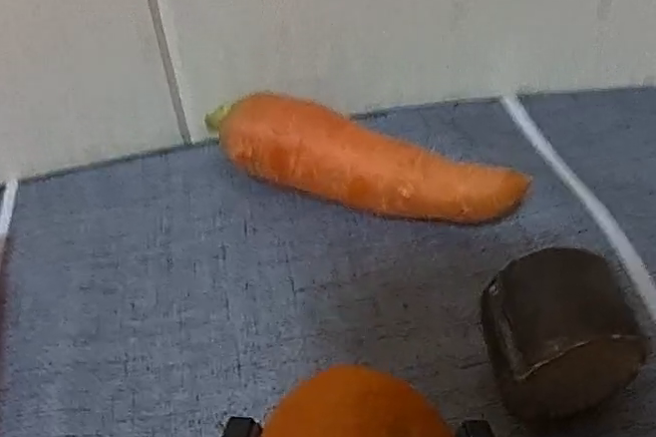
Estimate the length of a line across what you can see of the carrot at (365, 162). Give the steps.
True size ~ 2.5 cm
Opposite edges: (350, 208), (376, 131)
Size in pixels = sqrt((376 - 350)**2 + (208 - 131)**2) = 81 px
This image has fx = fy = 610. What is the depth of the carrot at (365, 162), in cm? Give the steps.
Distance = focal length * true size / size in pixels = 610 * 2.5 / 81 = 18.8 cm
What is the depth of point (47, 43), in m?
0.18
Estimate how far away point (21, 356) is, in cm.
15.9
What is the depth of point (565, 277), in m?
0.13
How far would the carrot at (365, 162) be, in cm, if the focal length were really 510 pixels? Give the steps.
Distance = focal length * true size / size in pixels = 510 * 2.5 / 81 = 15.7 cm
